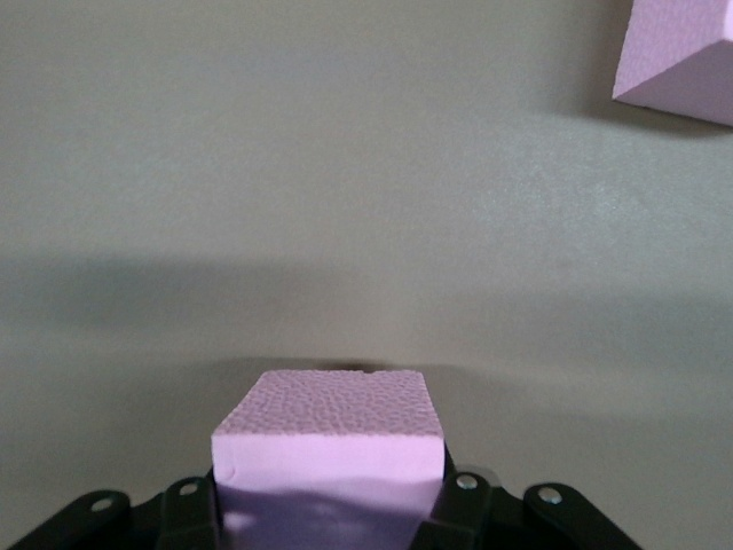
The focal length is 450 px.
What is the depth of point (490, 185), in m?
0.196
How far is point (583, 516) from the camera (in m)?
0.098
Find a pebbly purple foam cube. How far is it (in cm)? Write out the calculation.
Pixel: (329, 457)
Opposite edges: (213, 460), (443, 460)
Size in the image = 443 - 213 = 230 px
Real size ≈ 6.0 cm
Depth = focal length · real size / size in the image = 450 · 6.0 / 230 = 11.7 cm
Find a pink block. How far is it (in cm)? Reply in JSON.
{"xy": [676, 68], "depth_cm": 15.0}
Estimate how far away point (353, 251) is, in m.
0.200
